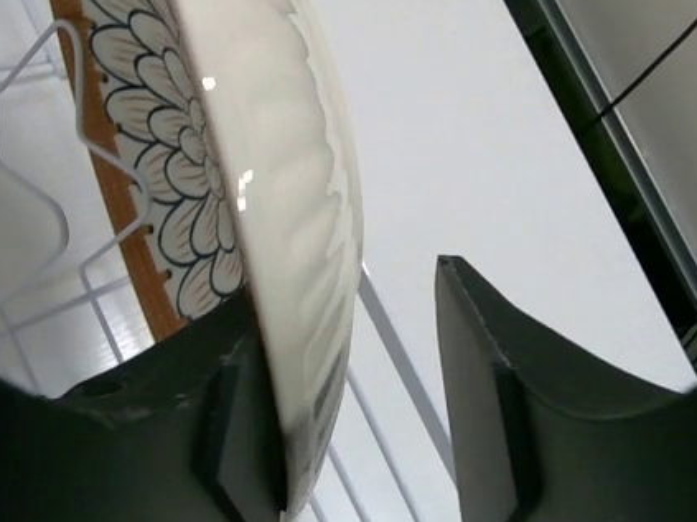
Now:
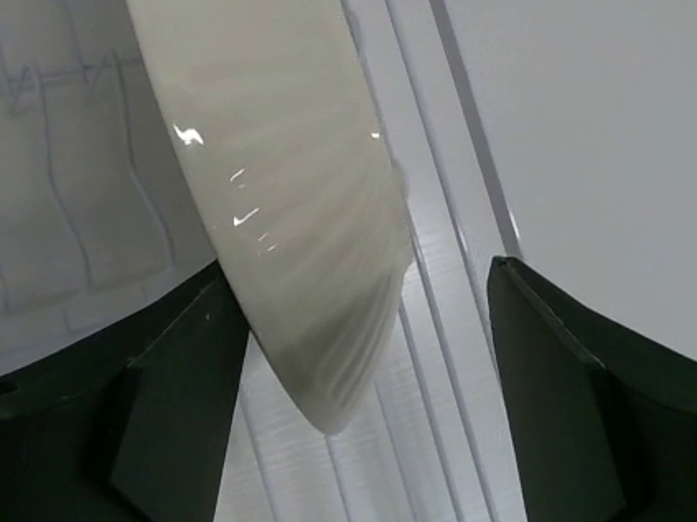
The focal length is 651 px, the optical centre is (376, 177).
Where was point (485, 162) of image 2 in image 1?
hidden
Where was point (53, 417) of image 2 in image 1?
on the gripper
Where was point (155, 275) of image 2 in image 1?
out of view
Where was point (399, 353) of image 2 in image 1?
hidden
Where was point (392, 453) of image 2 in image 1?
hidden
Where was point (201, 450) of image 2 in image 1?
on the gripper
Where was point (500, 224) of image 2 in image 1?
hidden
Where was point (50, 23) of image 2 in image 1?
out of view
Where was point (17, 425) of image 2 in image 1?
on the gripper
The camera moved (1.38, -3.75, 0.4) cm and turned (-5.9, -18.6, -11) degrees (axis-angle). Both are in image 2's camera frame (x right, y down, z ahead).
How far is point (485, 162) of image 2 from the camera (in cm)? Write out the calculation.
Same point in image 1: hidden, so can't triangulate
Estimated depth ~ 37.0 cm
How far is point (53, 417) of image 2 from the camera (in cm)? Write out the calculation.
Same point in image 1: it moves with the camera, so can't triangulate
Estimated depth ~ 6.0 cm
